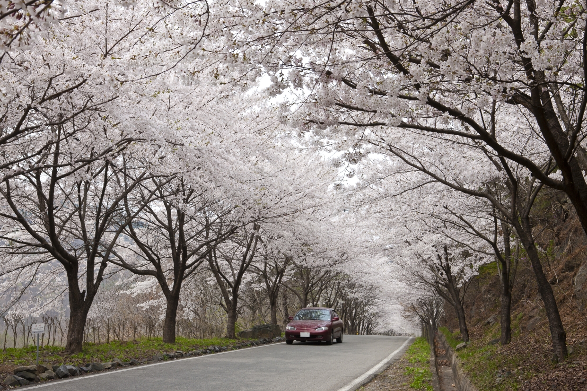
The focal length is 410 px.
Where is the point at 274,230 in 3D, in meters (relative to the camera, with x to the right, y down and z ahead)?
(-0.78, 1.42, 16.66)

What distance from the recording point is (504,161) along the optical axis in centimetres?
611

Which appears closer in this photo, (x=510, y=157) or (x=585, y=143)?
(x=510, y=157)

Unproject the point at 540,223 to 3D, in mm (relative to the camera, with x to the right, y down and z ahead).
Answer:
(9497, 1089, 15922)

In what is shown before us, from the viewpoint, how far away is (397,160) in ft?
33.2

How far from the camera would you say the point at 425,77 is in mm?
4824

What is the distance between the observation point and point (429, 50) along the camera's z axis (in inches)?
176

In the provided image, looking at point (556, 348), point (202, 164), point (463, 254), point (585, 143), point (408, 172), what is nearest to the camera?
point (556, 348)

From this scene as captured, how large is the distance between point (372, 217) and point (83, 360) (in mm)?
9673

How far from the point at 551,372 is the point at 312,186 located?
481 inches

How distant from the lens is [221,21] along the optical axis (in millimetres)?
4734

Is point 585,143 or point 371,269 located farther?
point 371,269

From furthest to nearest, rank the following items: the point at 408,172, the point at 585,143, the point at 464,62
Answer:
the point at 408,172, the point at 585,143, the point at 464,62

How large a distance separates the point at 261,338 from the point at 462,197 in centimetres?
1010

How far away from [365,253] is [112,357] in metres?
16.1

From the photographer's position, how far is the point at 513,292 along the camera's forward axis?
645 inches

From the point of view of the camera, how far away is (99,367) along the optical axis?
773cm

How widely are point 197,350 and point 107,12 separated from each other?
27.9ft

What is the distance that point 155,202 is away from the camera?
1742 cm

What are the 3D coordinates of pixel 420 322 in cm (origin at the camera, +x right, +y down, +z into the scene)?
(1813, 1813, 5931)

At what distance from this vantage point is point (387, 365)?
9.80 metres

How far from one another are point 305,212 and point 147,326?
881 cm

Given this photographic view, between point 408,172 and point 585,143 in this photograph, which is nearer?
point 585,143
